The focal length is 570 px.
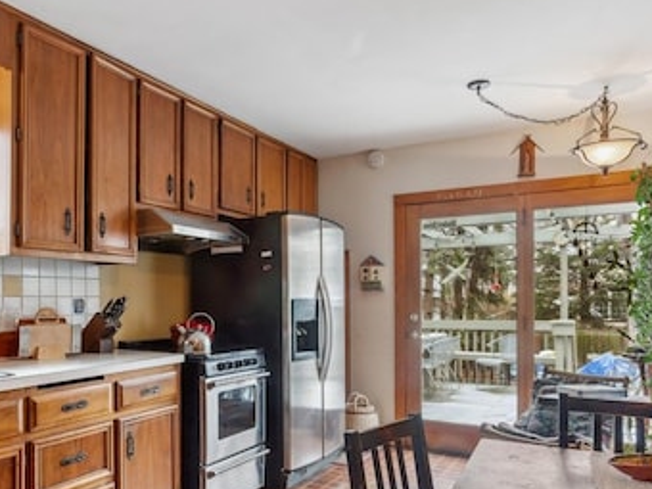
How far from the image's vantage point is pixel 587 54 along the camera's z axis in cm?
320

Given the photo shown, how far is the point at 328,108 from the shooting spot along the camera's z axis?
12.7ft

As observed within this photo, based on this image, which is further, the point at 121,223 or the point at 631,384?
the point at 631,384

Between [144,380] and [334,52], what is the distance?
193 centimetres

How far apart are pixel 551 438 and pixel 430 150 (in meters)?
2.54

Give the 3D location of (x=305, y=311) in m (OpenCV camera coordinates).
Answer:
(-0.15, 0.45, 3.77)

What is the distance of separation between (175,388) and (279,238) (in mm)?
1158

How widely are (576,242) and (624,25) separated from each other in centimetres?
185

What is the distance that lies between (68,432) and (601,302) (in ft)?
12.1

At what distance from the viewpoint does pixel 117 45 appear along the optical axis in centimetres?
279

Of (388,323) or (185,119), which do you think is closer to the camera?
(185,119)

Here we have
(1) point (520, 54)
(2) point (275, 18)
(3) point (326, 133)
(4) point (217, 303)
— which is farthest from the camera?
(3) point (326, 133)

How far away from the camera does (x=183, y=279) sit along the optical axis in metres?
3.96

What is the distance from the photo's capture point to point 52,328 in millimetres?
2744

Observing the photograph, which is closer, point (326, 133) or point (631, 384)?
point (631, 384)

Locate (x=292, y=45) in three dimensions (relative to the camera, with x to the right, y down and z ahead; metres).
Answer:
(-0.19, -0.99, 2.91)

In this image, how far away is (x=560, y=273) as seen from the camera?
174 inches

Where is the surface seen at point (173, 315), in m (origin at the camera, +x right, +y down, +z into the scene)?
(-1.08, 0.50, 3.84)

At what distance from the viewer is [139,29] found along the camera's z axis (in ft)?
8.69

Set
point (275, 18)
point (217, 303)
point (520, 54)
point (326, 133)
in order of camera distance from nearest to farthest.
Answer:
point (275, 18) < point (520, 54) < point (217, 303) < point (326, 133)

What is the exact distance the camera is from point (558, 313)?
4403 mm

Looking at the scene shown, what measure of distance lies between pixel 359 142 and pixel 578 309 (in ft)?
6.70

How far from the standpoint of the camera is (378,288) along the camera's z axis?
4.85m
